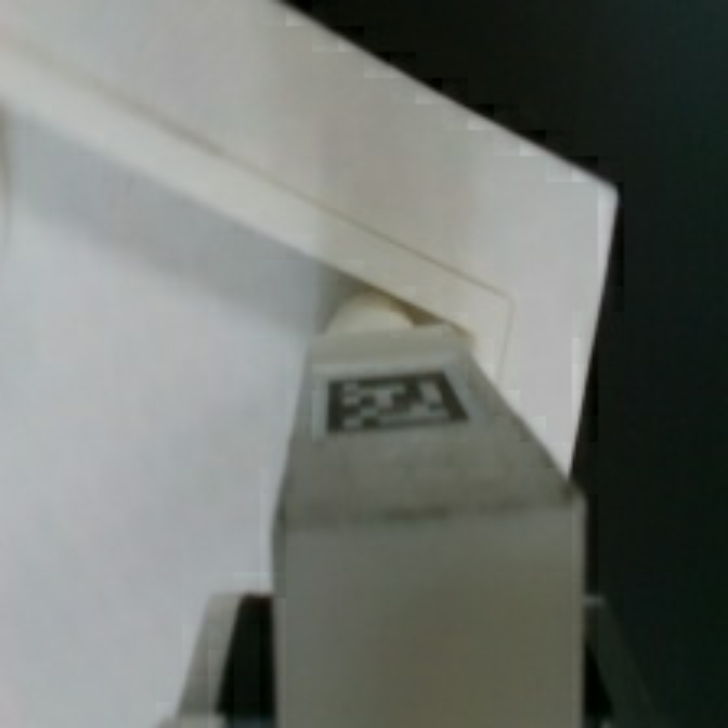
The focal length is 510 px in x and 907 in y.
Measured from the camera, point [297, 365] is 5.6 inches away.
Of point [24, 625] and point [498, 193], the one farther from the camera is point [24, 625].
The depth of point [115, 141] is 4.3 inches.
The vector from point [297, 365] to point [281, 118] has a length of 1.7 inches.
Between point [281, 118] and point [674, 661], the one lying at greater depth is point [674, 661].
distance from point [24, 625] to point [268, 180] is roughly 4.1 inches
